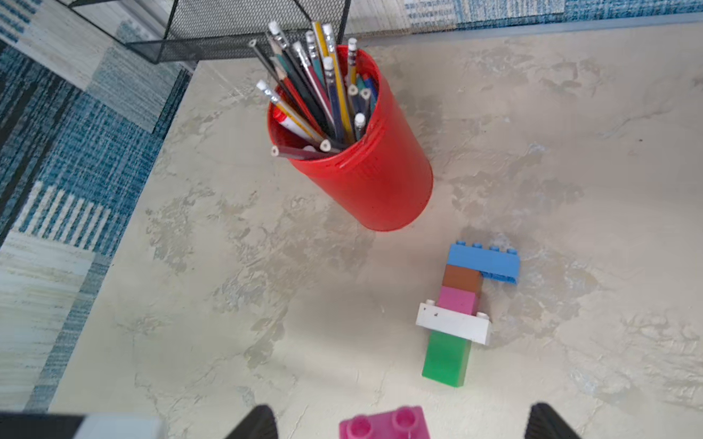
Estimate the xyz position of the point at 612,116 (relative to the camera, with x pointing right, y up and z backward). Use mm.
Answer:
(273, 100, -343)

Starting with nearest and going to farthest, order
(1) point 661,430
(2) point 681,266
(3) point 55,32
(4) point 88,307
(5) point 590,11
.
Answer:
(1) point 661,430, (2) point 681,266, (5) point 590,11, (3) point 55,32, (4) point 88,307

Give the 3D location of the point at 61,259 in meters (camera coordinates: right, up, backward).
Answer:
(-0.437, -0.058, -0.619)

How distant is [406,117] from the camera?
455mm

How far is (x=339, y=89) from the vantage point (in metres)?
0.317

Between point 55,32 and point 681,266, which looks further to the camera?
point 55,32

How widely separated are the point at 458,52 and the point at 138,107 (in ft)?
1.830

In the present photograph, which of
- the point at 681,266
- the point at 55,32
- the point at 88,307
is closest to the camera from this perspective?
the point at 681,266

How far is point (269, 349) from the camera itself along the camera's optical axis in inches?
17.02

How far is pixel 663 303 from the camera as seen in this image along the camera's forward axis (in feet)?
0.887

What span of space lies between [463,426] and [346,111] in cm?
28.2

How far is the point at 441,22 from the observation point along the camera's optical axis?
479 millimetres

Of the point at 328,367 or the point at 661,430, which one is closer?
the point at 661,430

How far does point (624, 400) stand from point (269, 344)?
1.173ft

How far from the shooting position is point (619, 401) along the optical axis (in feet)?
0.866

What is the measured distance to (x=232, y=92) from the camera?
2.069 ft

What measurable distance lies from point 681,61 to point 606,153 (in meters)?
0.125

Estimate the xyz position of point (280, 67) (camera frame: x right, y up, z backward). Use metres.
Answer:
(-0.057, 0.118, -0.313)

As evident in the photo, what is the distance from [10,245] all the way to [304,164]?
515 millimetres

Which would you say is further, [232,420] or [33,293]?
[33,293]

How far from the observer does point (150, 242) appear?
591 mm

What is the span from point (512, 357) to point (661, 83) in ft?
0.997

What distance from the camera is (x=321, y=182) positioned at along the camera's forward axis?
31.9cm
